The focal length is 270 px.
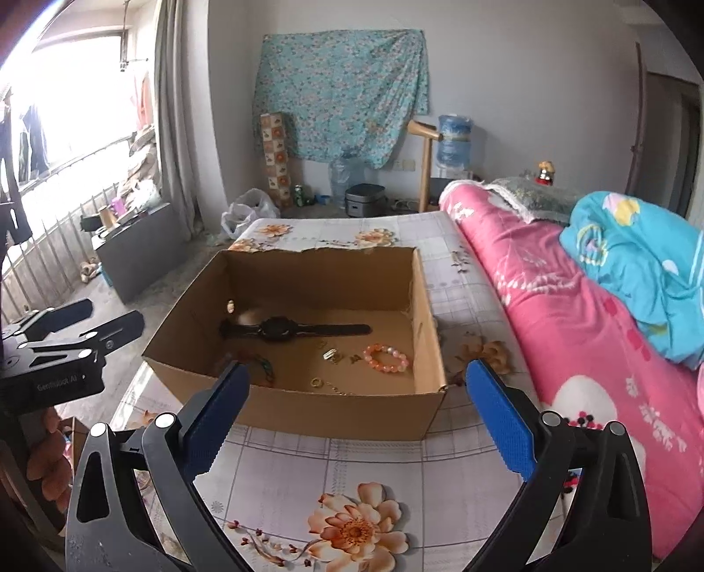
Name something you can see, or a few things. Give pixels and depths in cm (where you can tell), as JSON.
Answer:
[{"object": "floor", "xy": [323, 212], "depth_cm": 196.5}, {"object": "blue water-dispenser bottle", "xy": [453, 139]}, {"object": "wall", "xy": [484, 73], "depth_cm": 136.0}]

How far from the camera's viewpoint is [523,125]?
1538 millimetres

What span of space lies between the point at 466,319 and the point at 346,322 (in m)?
0.18

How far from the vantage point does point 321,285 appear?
40.4cm

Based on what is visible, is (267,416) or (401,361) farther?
(401,361)

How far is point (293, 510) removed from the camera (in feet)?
0.65

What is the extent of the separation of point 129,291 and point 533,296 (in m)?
1.84

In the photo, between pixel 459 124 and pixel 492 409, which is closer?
pixel 492 409

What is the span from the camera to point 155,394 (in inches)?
11.31

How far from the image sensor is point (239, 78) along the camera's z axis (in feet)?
4.62

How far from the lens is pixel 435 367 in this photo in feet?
0.71

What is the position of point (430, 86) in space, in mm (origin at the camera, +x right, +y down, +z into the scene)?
(517, -1479, 1520)

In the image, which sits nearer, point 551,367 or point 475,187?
point 551,367

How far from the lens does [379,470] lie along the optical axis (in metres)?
0.23

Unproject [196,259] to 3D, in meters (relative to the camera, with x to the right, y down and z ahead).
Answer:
(-1.050, -0.194, 1.512)

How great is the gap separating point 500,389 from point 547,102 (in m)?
2.44

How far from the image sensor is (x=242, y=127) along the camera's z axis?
1.66 metres

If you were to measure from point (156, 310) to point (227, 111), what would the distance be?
54.56 inches
